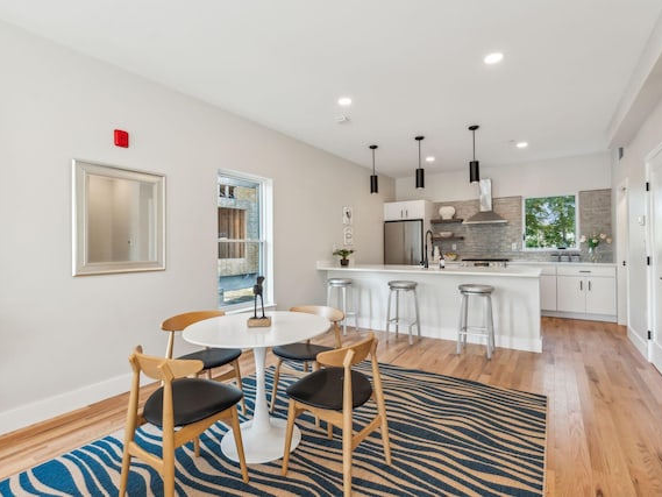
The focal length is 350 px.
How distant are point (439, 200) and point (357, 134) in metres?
3.18

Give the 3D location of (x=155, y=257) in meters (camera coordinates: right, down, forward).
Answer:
(-1.59, 0.08, 3.17)

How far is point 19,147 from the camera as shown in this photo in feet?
7.86

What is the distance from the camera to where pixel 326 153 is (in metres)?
5.46

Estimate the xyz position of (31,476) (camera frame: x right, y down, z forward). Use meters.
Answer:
(-1.61, 1.23, 1.89)

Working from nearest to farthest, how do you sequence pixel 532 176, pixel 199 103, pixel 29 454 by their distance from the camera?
1. pixel 29 454
2. pixel 199 103
3. pixel 532 176

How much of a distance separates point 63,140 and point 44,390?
1.82 meters

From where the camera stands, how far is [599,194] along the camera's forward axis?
5786mm

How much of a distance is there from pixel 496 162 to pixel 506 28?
4263mm

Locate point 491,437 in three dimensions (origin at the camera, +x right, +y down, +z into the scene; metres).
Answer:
(1.02, 1.20, 2.22)

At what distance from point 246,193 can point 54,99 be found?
2.02 meters

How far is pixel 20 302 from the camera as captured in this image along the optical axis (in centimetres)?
240

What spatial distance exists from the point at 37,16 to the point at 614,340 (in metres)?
6.51

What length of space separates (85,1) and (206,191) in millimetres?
1750

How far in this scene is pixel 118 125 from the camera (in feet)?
9.56

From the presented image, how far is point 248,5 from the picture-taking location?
86.2 inches

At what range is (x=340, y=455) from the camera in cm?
203

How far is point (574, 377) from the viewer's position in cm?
320

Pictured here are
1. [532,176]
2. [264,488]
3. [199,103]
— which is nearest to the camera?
[264,488]

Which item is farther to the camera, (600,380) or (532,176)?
(532,176)

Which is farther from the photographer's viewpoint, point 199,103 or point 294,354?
point 199,103

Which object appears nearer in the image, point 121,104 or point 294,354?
point 294,354

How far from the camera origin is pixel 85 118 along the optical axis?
8.91ft
